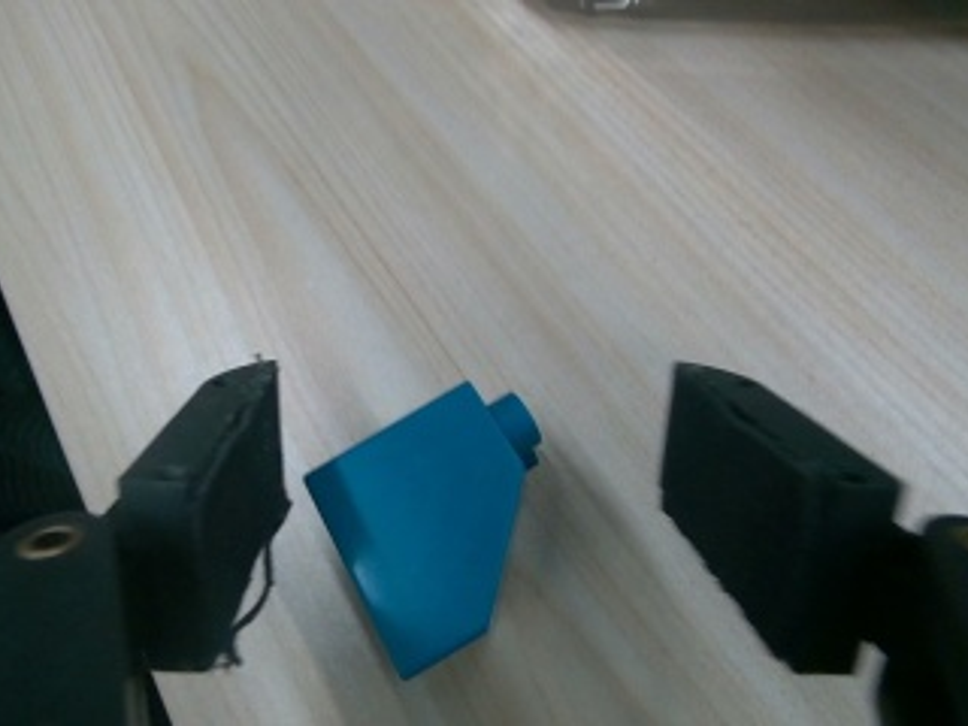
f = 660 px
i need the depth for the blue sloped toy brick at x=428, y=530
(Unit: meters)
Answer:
about 0.092 meters
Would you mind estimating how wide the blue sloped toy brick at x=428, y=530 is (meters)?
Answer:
about 0.027 meters
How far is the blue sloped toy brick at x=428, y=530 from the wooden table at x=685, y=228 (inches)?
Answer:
about 3.5 inches
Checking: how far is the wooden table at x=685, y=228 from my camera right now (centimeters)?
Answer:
about 13.8 centimeters
